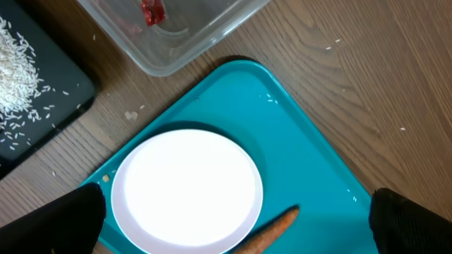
Assume the carrot at [265, 238] stays where it is. Does the gripper need to move right to align with it? -> yes
Vertical direction only, in the image: which way is the tray at [238, 105] from the carrot at [265, 238], up or down? -> up
Does a forward translation of 10cm leave the gripper's fingertips short of the point level with the tray at [238, 105]? -> yes
